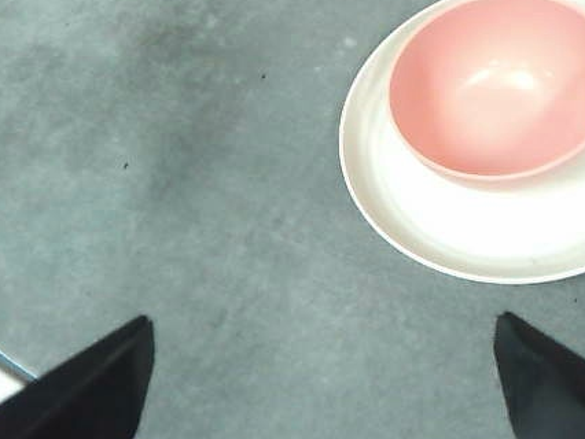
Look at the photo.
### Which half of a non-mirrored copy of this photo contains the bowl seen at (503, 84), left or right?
right

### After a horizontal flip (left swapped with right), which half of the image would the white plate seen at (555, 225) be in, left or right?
left

